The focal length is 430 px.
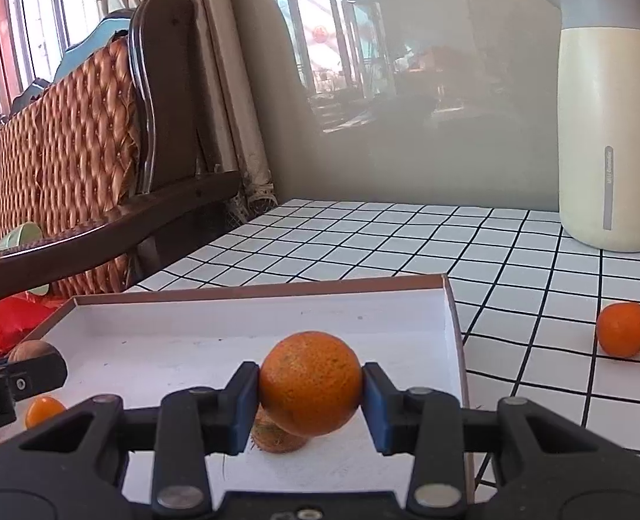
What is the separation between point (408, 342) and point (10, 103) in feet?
6.775

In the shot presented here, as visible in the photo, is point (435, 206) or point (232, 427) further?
point (435, 206)

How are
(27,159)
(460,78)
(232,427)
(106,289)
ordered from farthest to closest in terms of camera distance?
(27,159) → (106,289) → (460,78) → (232,427)

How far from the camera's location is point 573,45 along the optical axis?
32.9 centimetres

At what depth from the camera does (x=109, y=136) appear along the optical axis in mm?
666

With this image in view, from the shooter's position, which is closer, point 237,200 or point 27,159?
point 237,200

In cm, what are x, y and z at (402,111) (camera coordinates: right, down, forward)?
(11.7, -21.2, 59.2)

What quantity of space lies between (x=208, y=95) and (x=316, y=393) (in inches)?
27.19

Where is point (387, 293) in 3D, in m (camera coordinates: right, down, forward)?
(0.047, 0.023, 0.307)

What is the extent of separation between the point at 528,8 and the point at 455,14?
10.0 cm

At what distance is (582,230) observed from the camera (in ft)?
1.263

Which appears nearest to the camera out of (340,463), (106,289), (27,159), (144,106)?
(340,463)

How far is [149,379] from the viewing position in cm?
31.5

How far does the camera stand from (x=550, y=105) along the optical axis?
0.468 metres

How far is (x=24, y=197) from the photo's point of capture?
39.92 inches

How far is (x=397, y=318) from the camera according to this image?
1.018 ft

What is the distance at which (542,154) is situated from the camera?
0.499m

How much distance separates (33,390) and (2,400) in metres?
0.043

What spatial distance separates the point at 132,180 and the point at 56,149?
13.82 inches

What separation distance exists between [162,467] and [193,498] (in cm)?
1.0

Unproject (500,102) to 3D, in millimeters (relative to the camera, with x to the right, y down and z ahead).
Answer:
(233, -203, 507)

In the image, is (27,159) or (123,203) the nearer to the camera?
(123,203)

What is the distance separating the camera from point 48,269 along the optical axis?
462 millimetres
